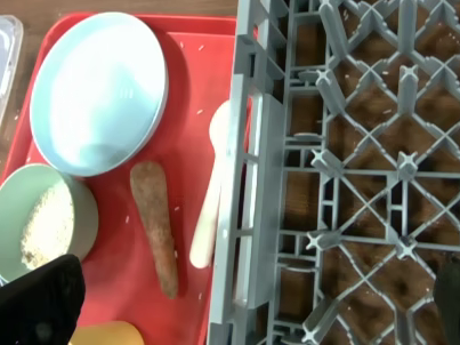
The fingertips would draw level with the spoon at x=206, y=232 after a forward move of 20.0 cm.
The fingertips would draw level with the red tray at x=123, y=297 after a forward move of 19.0 cm.
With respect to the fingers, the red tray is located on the left.
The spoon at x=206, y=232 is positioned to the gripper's left.
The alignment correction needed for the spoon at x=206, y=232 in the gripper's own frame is 5.0 cm to the left and 14.7 cm down.
